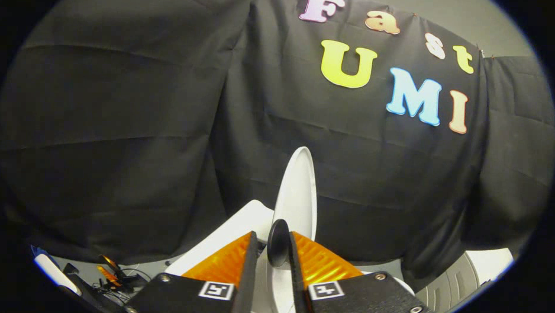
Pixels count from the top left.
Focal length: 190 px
Is point (320, 92) or is the white toilet at (225, 236) the farther one from the camera?
(1) the white toilet at (225, 236)
(2) point (320, 92)
=> 2
Kindly provide the distance between point (197, 192) and point (334, 117).
(1) 130.9 centimetres
(2) 88.6 centimetres
=> 2
How much is the distance from the white toilet at (225, 236) to point (384, 23)?
(1) 60.2 centimetres
(2) 161.8 centimetres
(3) 98.7 centimetres
(4) 36.8 centimetres
=> 2
Which of these is closer to the viewer: point (334, 117) or point (117, 164)?
(1) point (117, 164)
(2) point (334, 117)
=> 1
Guess how far point (384, 23) is from the lens.
(1) 88.1 centimetres
(2) 135.1 centimetres
=> 1
depth from camera for point (362, 175)
(1) 27.3 centimetres
(2) 100.1 centimetres
(3) 52.3 centimetres
=> 2
Which one is less deep in the scene, point (197, 192) or point (164, 32)?
(1) point (197, 192)
(2) point (164, 32)
=> 2
